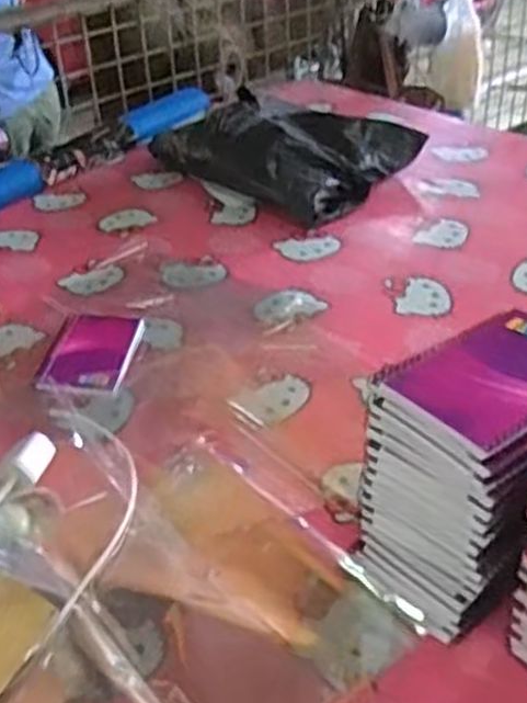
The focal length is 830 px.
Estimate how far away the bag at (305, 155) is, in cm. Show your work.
Edges: (150, 152), (427, 136)
Physical span ≈ 40.7 cm
Span in the image = sqrt((427 - 150)^2 + (152 - 136)^2) = 277 px
Distance = focal length * physical span / span in the image = 830 * 40.7 / 277 = 122.0 cm
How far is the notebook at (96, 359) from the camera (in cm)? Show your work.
Edges: (36, 385), (144, 320)
Physical span ≈ 13.3 cm
Span in the image = sqrt((144 - 36)^2 + (385 - 320)^2) = 126 px
Distance = focal length * physical span / span in the image = 830 * 13.3 / 126 = 87.6 cm
